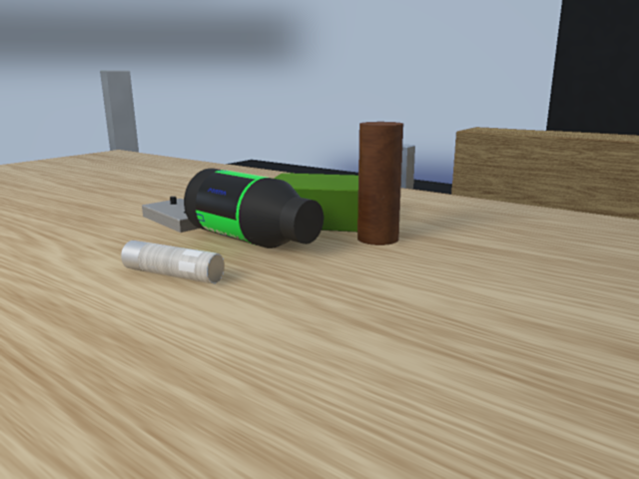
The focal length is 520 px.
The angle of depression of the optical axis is 18°.
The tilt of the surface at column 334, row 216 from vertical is 0°.
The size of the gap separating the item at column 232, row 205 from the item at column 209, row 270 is 4.2 cm.
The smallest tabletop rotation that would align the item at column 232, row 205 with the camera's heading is 49°.
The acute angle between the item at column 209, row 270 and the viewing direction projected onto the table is 66°.
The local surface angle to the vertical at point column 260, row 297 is 90°.
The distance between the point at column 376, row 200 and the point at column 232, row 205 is 10.1 cm.
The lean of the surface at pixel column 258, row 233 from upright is 20°.
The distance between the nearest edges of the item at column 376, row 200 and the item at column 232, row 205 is 3.4 cm.
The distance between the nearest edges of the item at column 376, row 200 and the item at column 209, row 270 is 11.2 cm.
